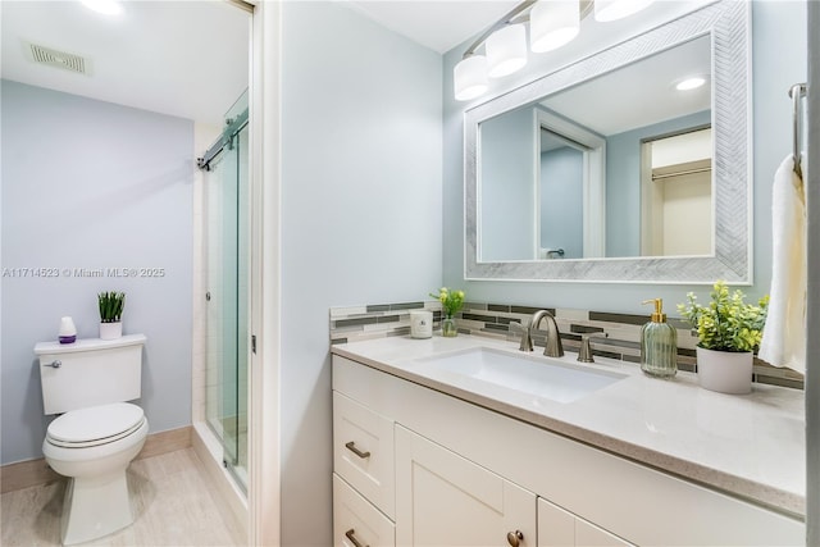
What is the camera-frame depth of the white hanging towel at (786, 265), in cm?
68.3
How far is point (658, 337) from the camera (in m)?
0.96
